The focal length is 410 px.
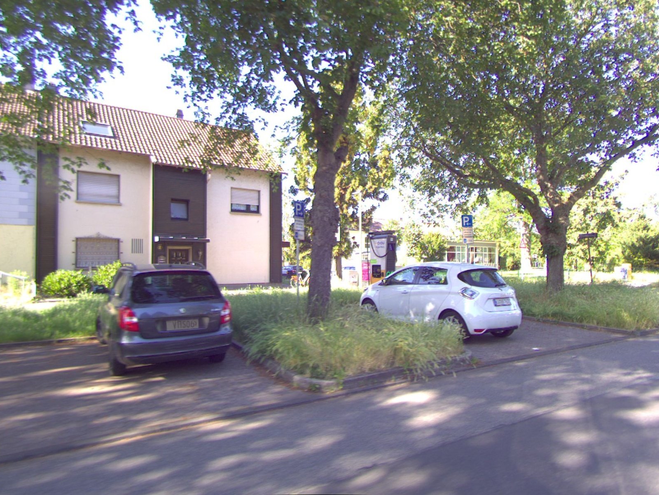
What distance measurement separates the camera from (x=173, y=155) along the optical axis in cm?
2021

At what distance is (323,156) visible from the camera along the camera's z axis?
335 inches

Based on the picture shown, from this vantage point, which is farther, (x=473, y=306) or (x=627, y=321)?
(x=627, y=321)

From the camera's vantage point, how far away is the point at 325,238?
27.3ft

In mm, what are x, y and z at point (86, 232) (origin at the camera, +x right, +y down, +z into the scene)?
(-11266, -664, 18603)

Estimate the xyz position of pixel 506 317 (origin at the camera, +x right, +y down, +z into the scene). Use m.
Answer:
(3.45, 1.31, 7.96)

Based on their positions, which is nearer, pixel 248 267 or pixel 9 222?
pixel 9 222

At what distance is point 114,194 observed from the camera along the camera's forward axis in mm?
19372

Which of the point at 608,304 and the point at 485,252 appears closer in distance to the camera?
the point at 608,304

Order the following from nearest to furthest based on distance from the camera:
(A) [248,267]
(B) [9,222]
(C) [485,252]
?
(B) [9,222] → (A) [248,267] → (C) [485,252]

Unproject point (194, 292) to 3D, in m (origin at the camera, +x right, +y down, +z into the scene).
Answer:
(-1.84, 0.58, 5.48)

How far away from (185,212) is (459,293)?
646 inches

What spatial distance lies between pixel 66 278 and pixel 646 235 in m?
46.2

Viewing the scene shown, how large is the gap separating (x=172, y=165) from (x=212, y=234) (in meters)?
4.01

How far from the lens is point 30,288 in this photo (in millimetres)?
15768

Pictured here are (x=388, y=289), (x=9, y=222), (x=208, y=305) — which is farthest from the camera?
(x=9, y=222)

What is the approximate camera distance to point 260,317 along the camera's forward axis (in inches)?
293

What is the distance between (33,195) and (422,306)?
1764 centimetres

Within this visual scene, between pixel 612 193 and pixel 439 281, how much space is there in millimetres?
30540

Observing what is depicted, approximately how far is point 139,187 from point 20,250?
18.3 ft

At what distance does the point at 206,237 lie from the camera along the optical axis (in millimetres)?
20306

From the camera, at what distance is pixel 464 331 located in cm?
783

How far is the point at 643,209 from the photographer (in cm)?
2691
